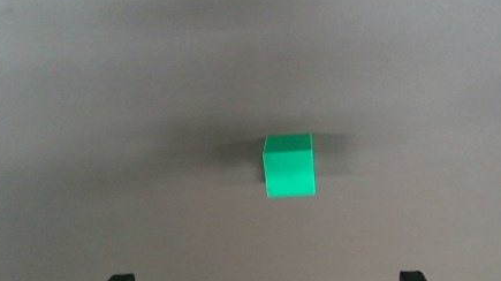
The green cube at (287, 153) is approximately 36 mm in width.
